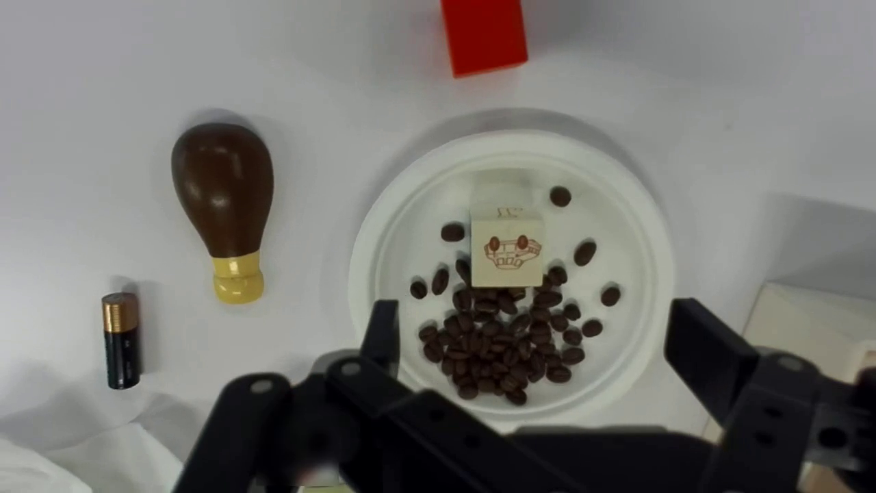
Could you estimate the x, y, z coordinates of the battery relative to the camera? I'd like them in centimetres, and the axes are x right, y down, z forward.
(-15.7, 4.6, 24.8)
